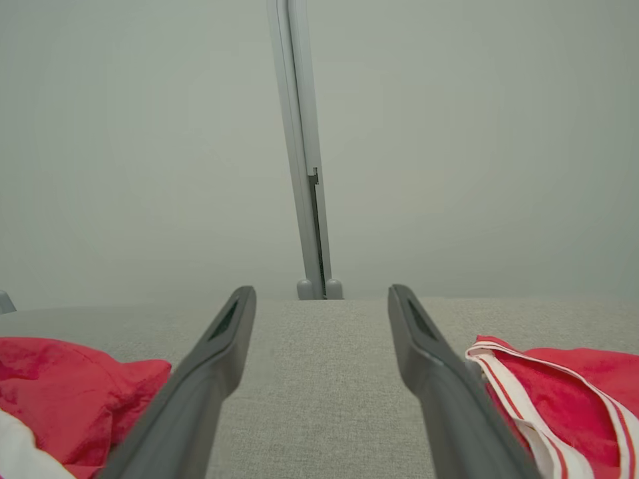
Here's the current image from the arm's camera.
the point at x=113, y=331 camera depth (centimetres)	42.2
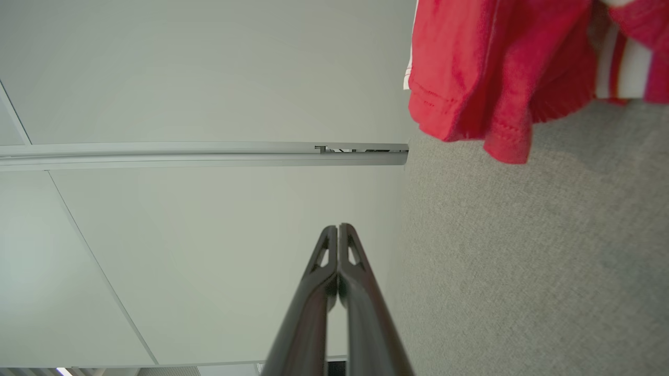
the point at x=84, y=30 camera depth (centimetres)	51.7
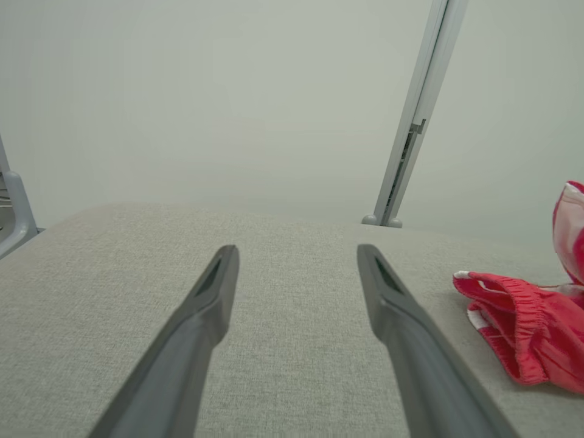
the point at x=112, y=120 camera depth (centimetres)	72.2
